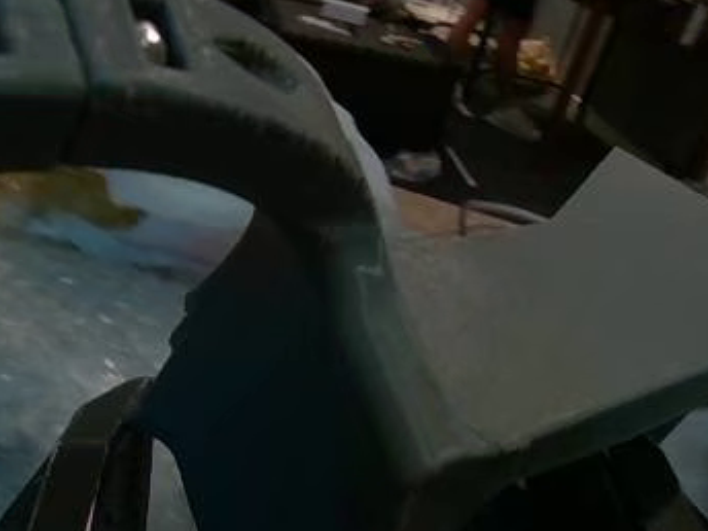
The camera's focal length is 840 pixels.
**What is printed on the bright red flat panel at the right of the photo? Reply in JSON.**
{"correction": "The flat panel at the right is grey, not bright red", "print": "none visible"}

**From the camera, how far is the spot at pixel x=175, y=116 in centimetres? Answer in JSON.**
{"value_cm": 5.7}

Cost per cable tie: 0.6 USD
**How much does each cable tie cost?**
Each cable tie costs 0.6 USD.

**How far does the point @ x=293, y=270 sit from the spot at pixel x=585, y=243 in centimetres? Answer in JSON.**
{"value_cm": 3.9}

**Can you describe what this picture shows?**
A dim, blurry close-up shows a dark curved part and a flat plate in front of a pale mottled surface, with a cluttered room behind.

